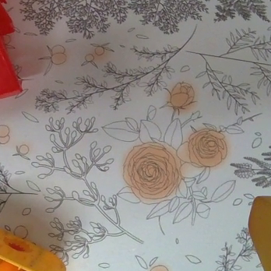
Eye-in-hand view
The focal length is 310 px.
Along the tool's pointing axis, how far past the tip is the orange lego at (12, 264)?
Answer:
It's 46 millimetres.
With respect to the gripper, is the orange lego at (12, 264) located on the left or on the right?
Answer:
left
